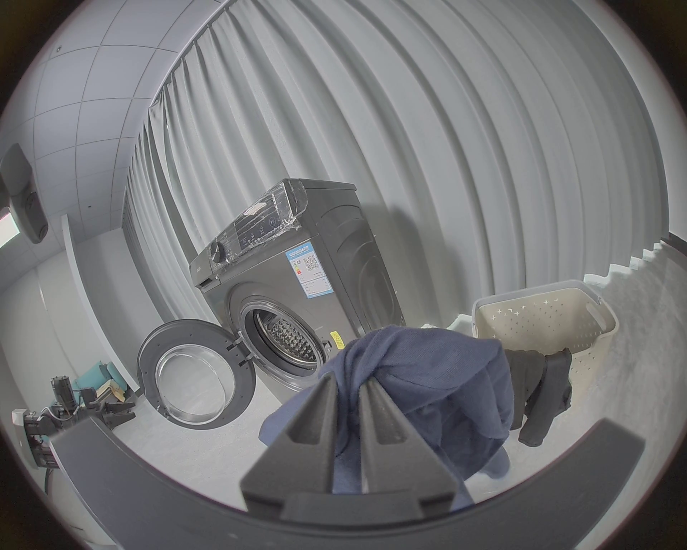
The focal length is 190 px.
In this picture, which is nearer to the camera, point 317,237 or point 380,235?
point 317,237

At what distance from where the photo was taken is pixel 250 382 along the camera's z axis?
1.999ft

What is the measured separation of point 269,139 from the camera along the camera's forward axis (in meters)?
0.869

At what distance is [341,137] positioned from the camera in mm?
738

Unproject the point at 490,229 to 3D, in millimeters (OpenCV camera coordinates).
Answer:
(669, -205, 705)

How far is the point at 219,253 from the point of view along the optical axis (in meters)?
0.436

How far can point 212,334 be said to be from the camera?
553mm

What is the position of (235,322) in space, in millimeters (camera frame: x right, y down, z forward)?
(-398, 177, 610)

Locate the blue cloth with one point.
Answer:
(430,387)

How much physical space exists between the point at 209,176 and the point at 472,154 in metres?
1.584

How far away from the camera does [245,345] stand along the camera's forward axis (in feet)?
2.096

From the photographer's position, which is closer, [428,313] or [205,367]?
[205,367]

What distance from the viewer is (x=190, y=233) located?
1.267m

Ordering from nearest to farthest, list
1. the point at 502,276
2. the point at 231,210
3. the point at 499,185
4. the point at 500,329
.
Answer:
the point at 500,329 < the point at 499,185 < the point at 502,276 < the point at 231,210

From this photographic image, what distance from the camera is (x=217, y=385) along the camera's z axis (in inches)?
21.52

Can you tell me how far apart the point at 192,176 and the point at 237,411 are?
5.205 feet

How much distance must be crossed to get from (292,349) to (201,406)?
0.446 metres

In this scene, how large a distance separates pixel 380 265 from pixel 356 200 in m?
0.249
